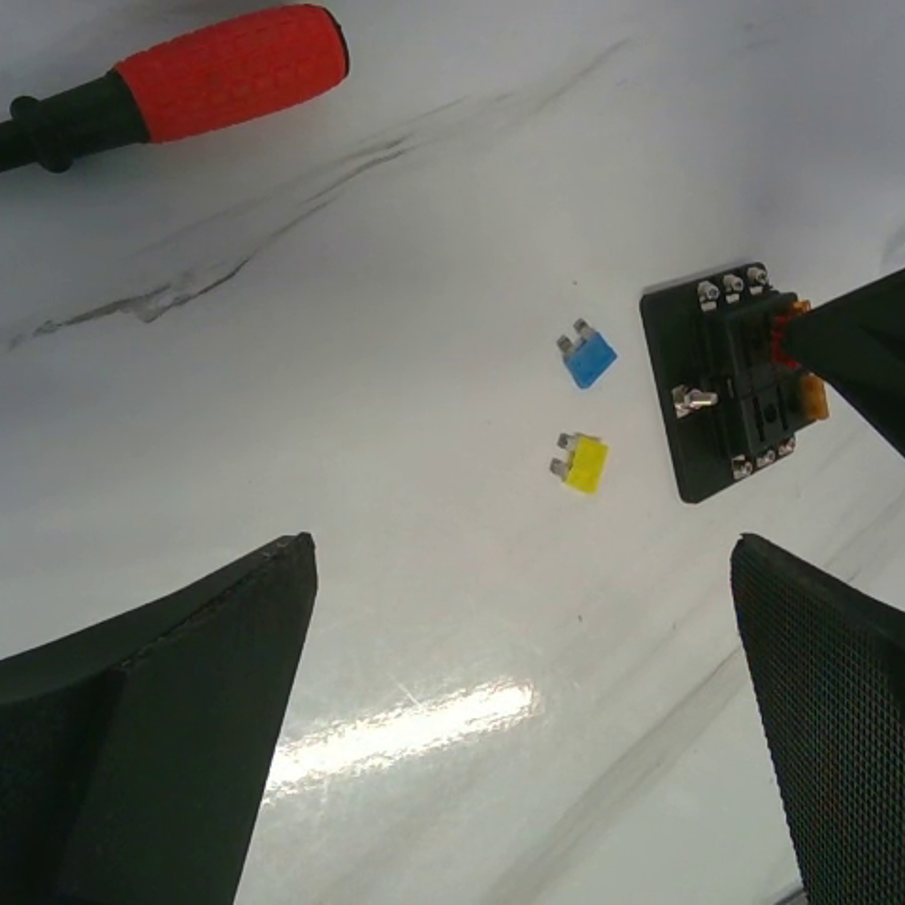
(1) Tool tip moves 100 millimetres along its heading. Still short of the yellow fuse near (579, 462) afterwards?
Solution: no
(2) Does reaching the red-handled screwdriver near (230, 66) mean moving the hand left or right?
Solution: left
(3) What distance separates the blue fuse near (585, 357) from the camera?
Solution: 265 millimetres
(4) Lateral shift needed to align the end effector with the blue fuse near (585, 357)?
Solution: 29 millimetres to the right
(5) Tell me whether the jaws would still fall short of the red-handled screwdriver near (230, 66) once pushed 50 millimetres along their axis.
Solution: yes
